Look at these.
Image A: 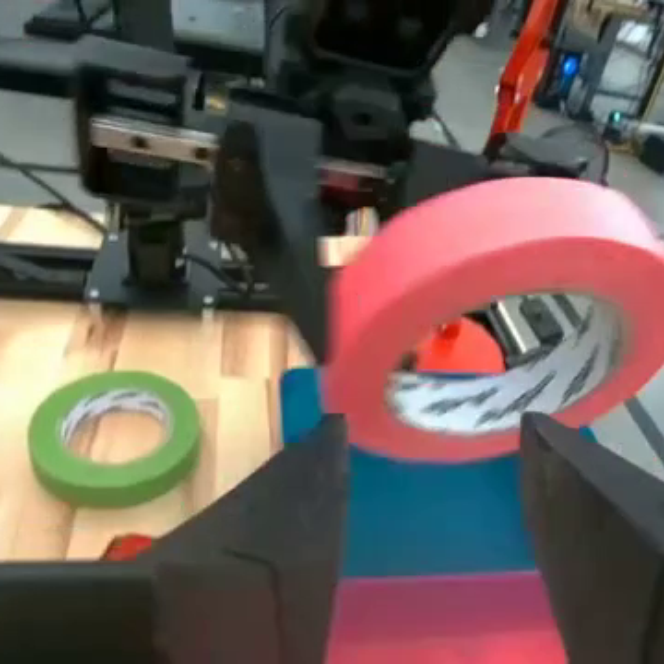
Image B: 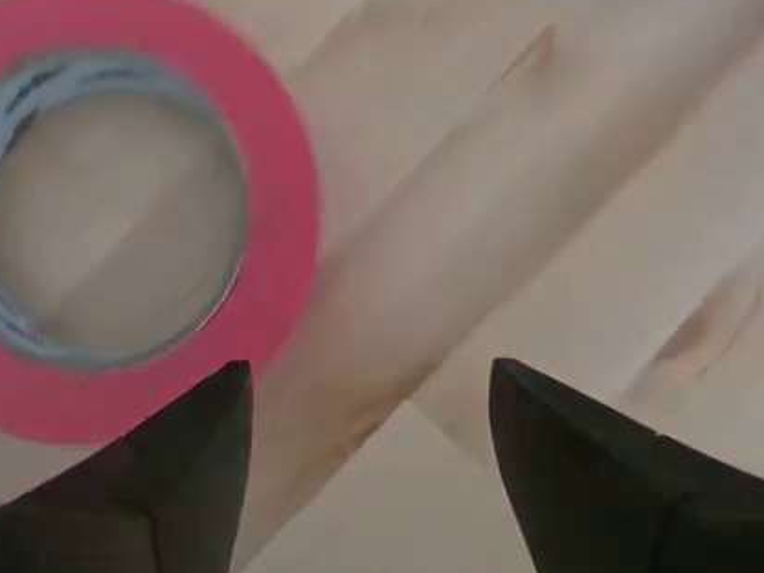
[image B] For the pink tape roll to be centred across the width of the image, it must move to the right.
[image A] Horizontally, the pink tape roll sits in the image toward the right.
